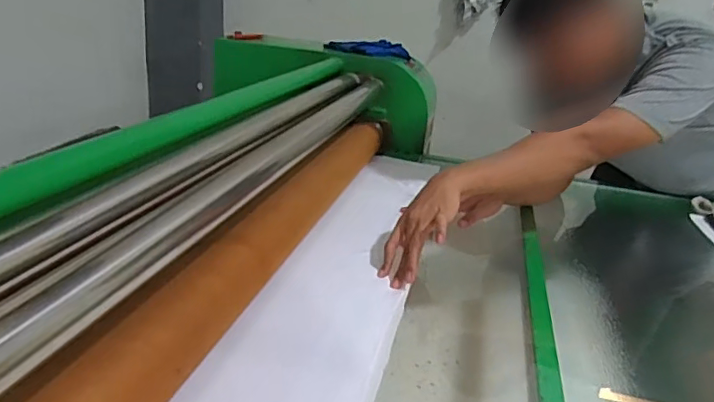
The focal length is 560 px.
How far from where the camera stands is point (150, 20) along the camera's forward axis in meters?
2.033

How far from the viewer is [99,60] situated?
1.712 metres

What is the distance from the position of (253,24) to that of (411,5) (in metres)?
0.614

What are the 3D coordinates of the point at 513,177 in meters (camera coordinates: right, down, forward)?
(0.250, -0.038, 0.901)

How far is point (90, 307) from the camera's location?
1.388ft

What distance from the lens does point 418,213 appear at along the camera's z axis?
2.797 feet

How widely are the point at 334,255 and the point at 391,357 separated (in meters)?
0.273

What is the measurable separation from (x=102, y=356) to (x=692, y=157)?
1197mm

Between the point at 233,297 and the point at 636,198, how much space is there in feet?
3.871

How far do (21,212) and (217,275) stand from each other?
8.18 inches

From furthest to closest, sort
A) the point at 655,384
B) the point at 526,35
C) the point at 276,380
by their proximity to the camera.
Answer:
the point at 655,384, the point at 526,35, the point at 276,380

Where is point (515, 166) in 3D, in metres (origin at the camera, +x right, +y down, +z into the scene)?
(0.252, -0.055, 0.894)

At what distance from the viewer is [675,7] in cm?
181.5

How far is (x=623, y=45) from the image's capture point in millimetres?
1087

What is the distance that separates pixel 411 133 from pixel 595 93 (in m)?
0.472

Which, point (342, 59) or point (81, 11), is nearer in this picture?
point (342, 59)

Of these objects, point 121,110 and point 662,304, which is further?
point 121,110

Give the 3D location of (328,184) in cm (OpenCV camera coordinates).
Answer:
(-5.3, -3.1, 104.4)

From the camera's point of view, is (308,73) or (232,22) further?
(232,22)

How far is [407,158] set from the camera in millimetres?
1466

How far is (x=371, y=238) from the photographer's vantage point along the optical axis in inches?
38.46

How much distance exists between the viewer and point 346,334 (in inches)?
27.72

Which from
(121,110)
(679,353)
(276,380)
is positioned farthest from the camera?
(121,110)
